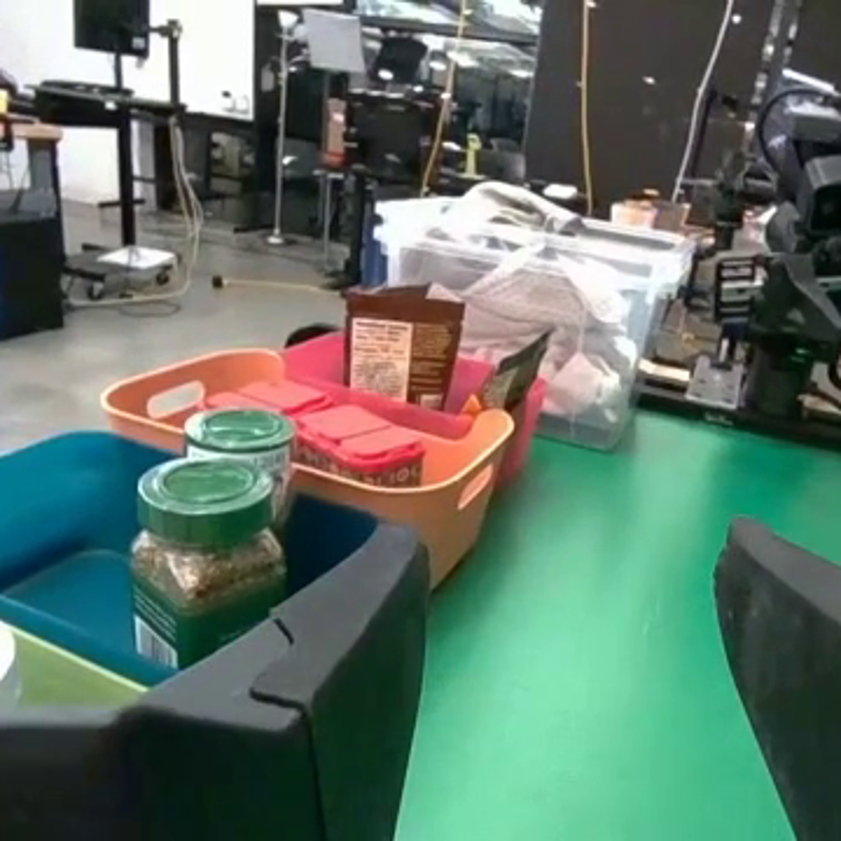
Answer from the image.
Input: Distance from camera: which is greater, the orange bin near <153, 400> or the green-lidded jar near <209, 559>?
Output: The orange bin is further away.
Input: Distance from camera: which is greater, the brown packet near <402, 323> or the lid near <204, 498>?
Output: The brown packet is further away.
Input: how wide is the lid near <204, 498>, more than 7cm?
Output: no
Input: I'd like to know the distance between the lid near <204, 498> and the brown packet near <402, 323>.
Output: I get 29.1cm.
